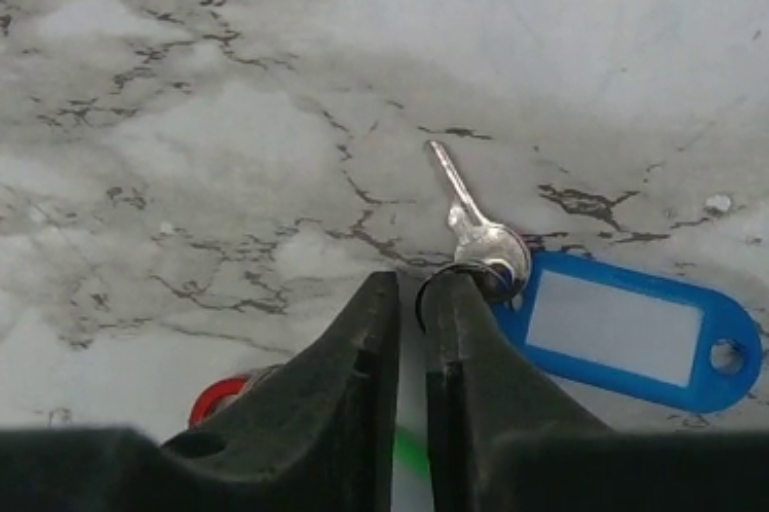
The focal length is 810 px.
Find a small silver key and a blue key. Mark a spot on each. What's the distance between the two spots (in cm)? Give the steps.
Small silver key: at (465, 223), depth ≈ 15.3 cm
Blue key: at (624, 330), depth ≈ 15.0 cm
Offset in the image plane ≈ 3.5 cm
Depth offset = 15.3 − 15.0 = 0.3 cm
Straight-line distance = √(offset in the image plane² + depth offset²) = √(3.5² + 0.3²) = 3.5 cm
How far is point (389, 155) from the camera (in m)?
0.155
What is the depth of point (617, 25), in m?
0.151
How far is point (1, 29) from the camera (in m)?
0.162
